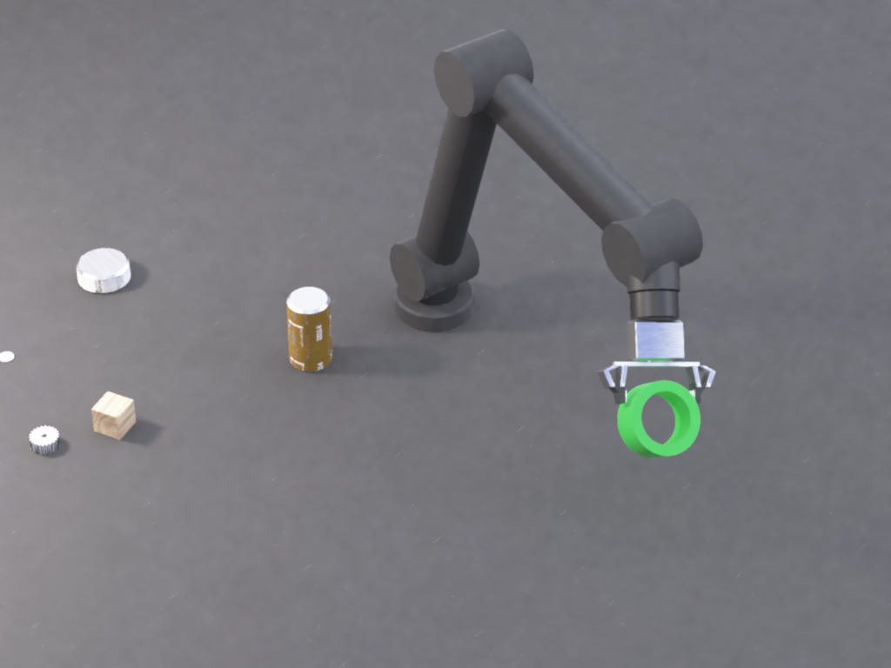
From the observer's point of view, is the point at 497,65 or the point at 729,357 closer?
the point at 497,65

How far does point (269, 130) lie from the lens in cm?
391.2

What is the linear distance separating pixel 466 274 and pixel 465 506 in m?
0.45

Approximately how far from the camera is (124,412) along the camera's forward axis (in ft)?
10.66

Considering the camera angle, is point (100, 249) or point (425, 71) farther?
point (425, 71)

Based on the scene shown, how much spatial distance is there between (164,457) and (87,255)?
484 mm

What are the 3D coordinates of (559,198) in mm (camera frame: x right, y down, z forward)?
(195, -233, 3756)

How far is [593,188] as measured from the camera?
3064 mm

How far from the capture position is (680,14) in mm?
4242

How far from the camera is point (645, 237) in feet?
9.94

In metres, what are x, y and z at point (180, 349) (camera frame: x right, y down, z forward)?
(-0.416, 0.024, 3.429)

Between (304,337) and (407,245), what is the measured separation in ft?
0.73

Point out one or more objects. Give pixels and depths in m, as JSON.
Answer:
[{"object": "can", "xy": [309, 329], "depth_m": 3.330}]

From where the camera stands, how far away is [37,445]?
3.23 m

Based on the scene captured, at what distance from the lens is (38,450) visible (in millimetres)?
3228

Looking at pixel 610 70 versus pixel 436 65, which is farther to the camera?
pixel 610 70

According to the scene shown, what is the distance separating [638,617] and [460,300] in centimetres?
70.0

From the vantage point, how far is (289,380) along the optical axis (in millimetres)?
3372
